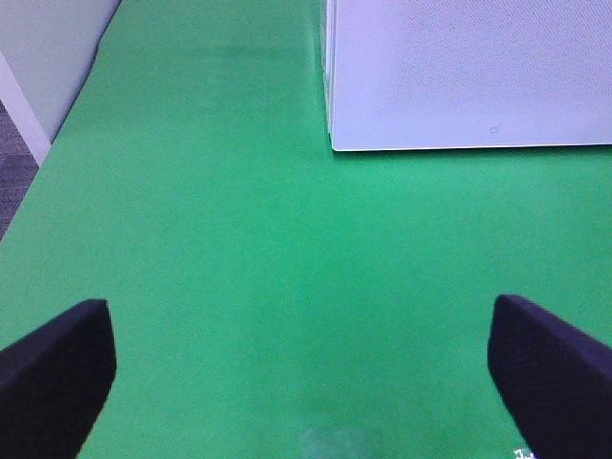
1. In terms of distance to the camera, which is greater: the point at (x=143, y=265) or the white post at (x=24, y=125)?
A: the point at (x=143, y=265)
B: the white post at (x=24, y=125)
B
2. The point at (x=63, y=138) nearer to the lens than the point at (x=109, y=232)?
A: No
B: Yes
A
3. Does the point at (x=311, y=254) appear closer to the camera than the point at (x=86, y=372) in this picture?
A: Yes
B: No
B
